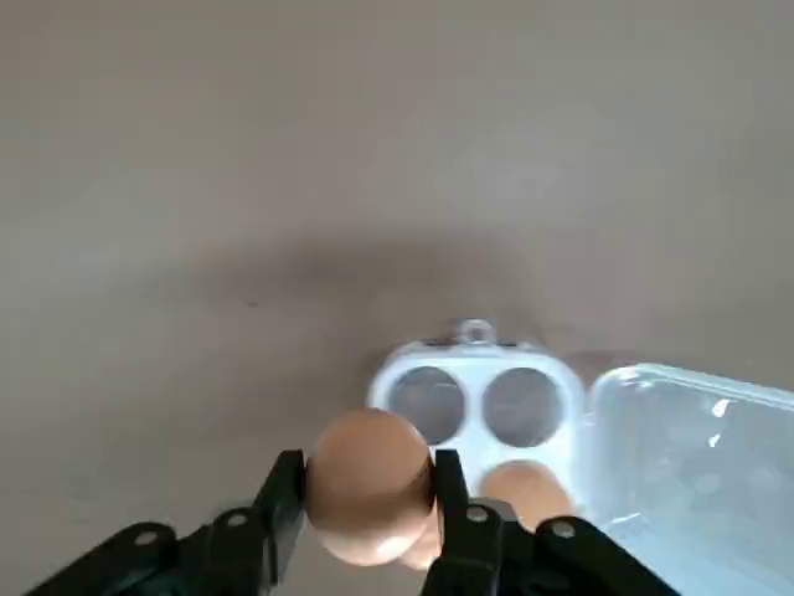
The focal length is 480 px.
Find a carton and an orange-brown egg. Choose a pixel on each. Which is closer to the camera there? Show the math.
Carton: pixel (496, 402), depth ≈ 23.5 cm
Orange-brown egg: pixel (369, 477), depth ≈ 13.8 cm
Depths: 13.8 < 23.5
Closer: orange-brown egg
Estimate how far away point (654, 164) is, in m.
0.23
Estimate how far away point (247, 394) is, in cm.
26.5
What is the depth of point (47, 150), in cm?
25.4
